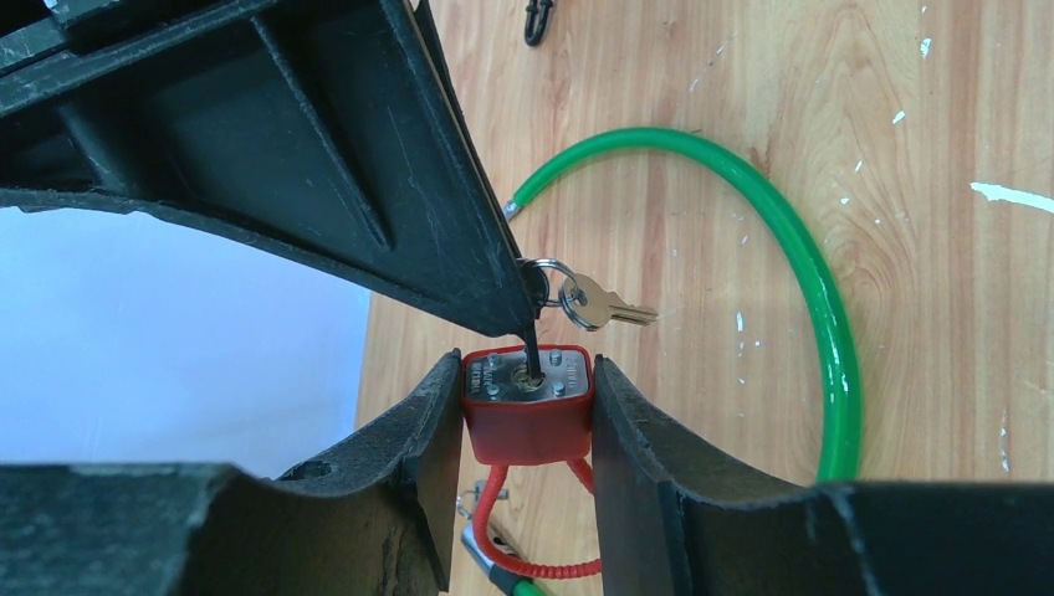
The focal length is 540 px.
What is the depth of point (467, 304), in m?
0.122
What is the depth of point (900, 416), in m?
0.187
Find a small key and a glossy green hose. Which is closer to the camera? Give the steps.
Small key: at (594, 304), depth ≈ 12.9 cm
Glossy green hose: at (839, 369), depth ≈ 19.8 cm
Depths: 12.9 < 19.8
Answer: small key
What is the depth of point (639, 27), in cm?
32.9
